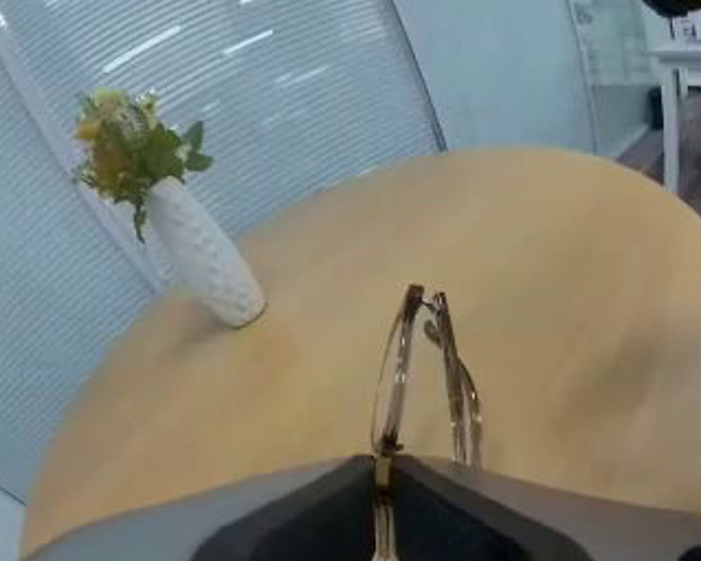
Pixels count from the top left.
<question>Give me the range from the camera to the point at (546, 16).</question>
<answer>46.0 in from the camera.</answer>
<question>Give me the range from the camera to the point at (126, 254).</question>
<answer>33.8 in from the camera.</answer>
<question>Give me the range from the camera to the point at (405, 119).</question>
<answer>42.9 in from the camera.</answer>
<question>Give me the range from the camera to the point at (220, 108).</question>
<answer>33.6 in from the camera.</answer>
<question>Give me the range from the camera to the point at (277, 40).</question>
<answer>33.3 in from the camera.</answer>
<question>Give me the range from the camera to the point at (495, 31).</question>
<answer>43.6 in from the camera.</answer>
